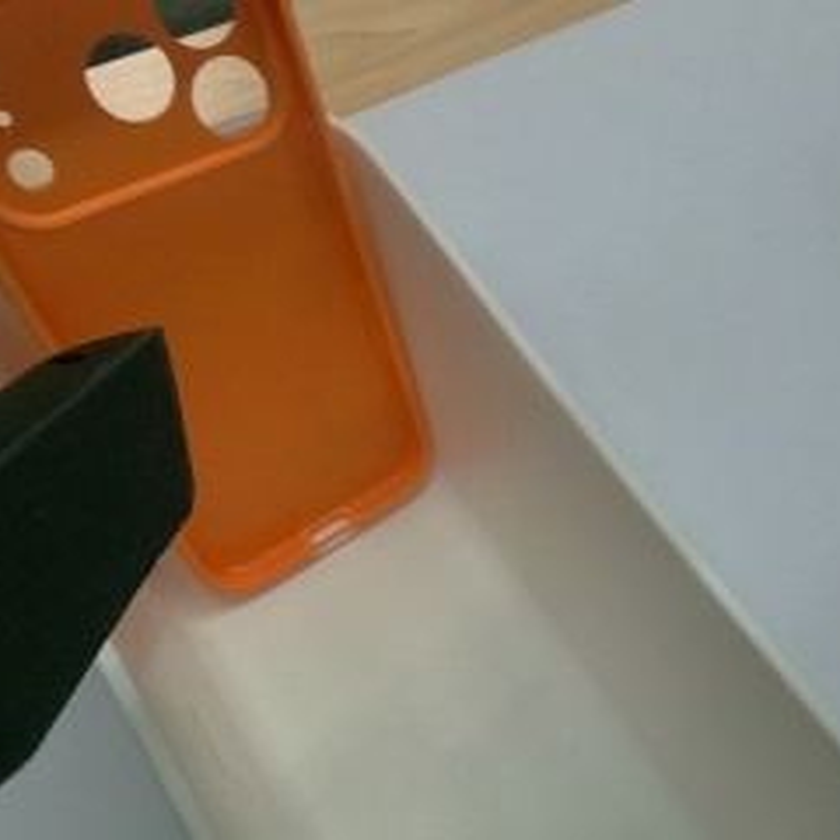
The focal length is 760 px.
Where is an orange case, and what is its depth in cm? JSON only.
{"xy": [145, 222], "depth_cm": 16.3}
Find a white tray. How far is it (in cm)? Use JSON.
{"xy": [505, 677], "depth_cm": 21.5}
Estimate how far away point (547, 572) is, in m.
0.20
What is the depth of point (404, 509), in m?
0.23
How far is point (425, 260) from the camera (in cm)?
17.6
